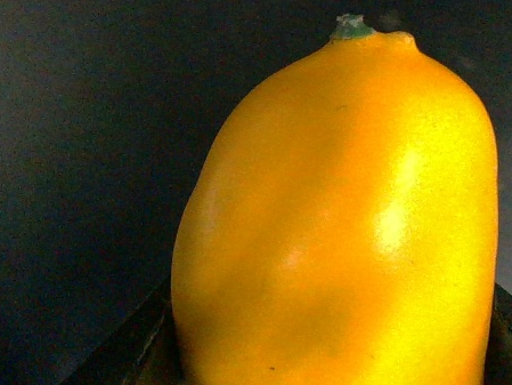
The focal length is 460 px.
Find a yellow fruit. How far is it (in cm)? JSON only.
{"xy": [336, 243], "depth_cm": 6.6}
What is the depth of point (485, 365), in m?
0.081
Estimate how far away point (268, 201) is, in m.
0.069
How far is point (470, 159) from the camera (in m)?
0.071
